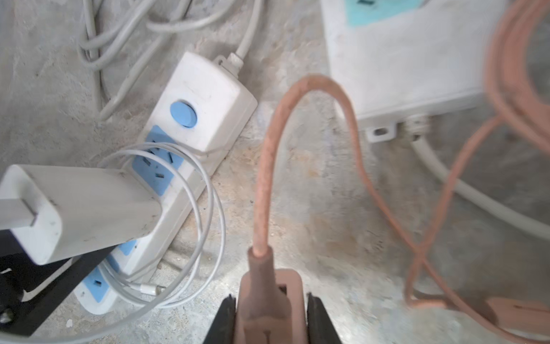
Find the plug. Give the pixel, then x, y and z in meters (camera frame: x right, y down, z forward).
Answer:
(266,319), at (-0.002, 0.038, 0.066)

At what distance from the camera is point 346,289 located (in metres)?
0.148

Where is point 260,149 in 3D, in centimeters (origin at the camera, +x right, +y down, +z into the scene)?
(-1.1, -1.4, 17.0)

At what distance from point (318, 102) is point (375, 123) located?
0.045 meters

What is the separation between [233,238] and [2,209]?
0.380ft

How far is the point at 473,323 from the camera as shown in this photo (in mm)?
127

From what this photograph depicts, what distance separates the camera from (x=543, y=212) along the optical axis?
0.399 feet

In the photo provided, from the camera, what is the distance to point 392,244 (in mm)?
141

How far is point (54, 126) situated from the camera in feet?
0.790

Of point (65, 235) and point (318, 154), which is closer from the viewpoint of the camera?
point (65, 235)

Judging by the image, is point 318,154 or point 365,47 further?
point 318,154

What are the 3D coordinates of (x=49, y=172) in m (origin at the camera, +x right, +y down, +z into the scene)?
(-0.112, 0.000, 0.119)

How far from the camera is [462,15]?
112 mm

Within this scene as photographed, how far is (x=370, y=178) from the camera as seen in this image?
147 mm

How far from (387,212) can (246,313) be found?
10.6cm

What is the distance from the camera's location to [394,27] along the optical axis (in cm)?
11.9

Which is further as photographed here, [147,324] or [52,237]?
[147,324]
